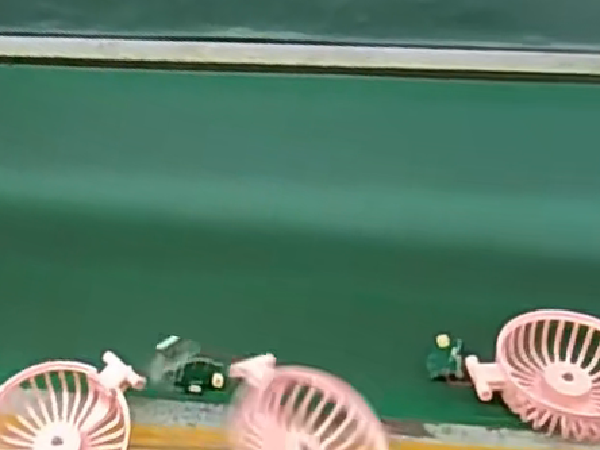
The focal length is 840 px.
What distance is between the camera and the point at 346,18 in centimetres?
90.9

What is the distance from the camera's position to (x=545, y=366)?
551 millimetres

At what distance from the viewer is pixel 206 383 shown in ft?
1.802

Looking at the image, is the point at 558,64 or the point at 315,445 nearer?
the point at 315,445

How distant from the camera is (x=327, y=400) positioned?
0.506m

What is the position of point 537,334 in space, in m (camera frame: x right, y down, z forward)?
(0.153, 0.071, 0.564)

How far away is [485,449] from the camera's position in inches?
20.30

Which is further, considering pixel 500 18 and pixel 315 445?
pixel 500 18

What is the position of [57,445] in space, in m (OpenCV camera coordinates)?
(-0.145, 0.132, 0.496)

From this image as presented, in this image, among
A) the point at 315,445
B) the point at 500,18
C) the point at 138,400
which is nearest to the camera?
the point at 315,445

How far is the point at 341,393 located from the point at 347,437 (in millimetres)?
28

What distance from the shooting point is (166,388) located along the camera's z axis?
0.546 meters

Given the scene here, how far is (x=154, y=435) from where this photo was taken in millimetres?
521

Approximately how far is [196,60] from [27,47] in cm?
18.9

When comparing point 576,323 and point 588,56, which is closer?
point 576,323

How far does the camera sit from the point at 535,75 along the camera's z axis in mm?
834

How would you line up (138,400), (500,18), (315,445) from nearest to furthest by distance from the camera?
(315,445), (138,400), (500,18)

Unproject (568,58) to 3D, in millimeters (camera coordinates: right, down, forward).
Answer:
(255, -160, 824)

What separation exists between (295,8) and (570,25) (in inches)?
11.40

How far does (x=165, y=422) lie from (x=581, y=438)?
0.823 feet

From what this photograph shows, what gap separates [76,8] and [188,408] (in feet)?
1.992

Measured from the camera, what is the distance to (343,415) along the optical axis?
503 millimetres

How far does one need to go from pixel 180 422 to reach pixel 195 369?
1.41 inches
